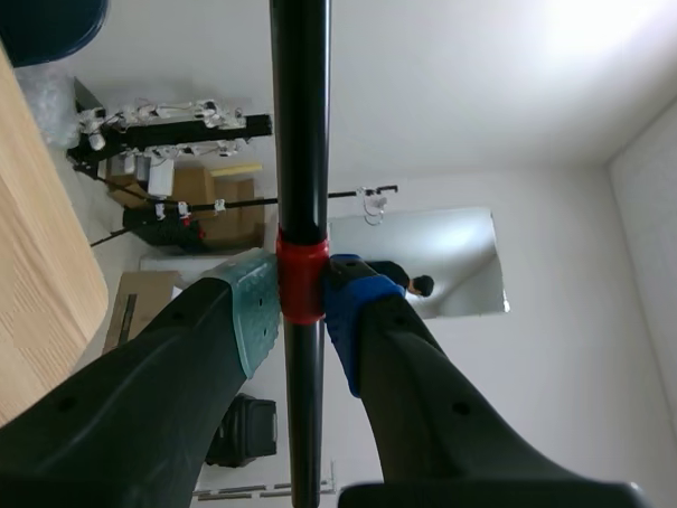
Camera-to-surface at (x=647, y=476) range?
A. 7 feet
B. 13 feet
A. 7 feet

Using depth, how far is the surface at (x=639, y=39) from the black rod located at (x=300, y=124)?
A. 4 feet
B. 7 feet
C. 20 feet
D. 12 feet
B. 7 feet

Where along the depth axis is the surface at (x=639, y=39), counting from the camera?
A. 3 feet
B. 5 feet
B. 5 feet

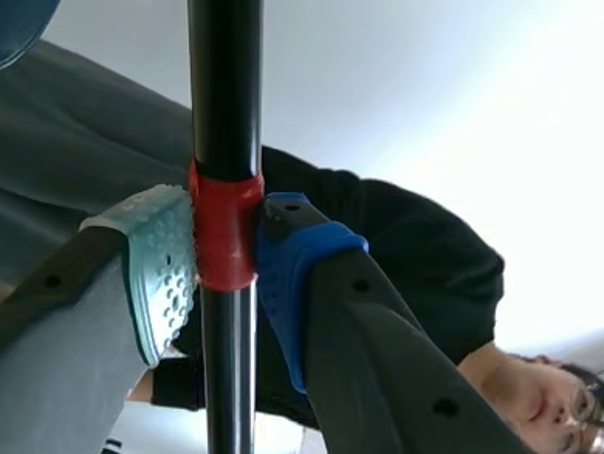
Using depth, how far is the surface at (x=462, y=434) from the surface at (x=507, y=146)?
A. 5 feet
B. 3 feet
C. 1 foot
A. 5 feet

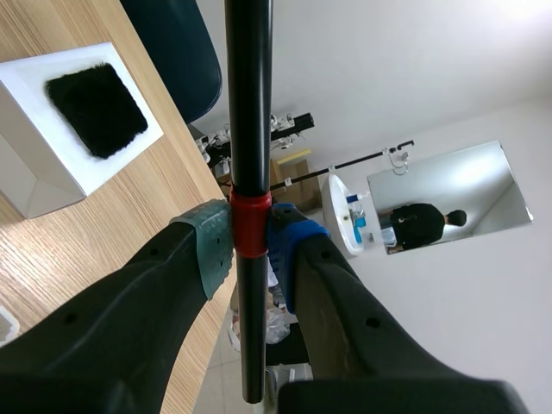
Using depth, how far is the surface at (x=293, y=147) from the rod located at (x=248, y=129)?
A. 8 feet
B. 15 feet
A. 8 feet

